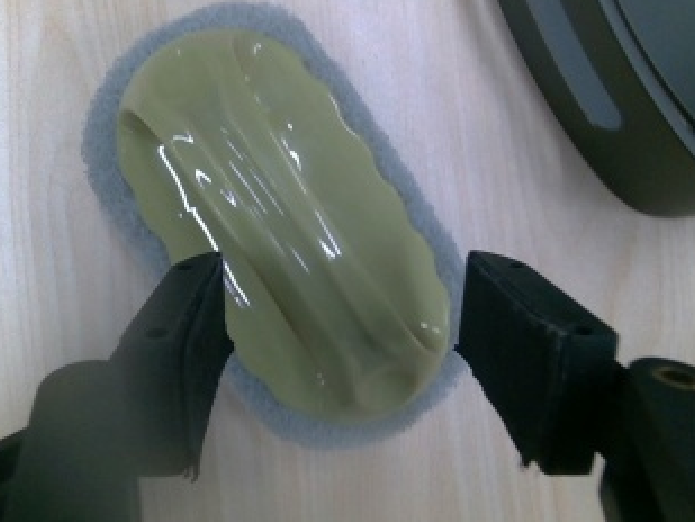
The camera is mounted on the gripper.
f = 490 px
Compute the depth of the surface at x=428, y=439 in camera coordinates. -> 17.6 cm
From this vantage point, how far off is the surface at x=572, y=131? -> 16.7 cm
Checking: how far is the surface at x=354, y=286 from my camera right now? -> 12.8 cm
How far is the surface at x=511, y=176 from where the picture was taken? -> 17.0 cm
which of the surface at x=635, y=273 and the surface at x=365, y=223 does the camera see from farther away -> the surface at x=635, y=273
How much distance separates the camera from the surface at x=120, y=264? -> 15.7 cm
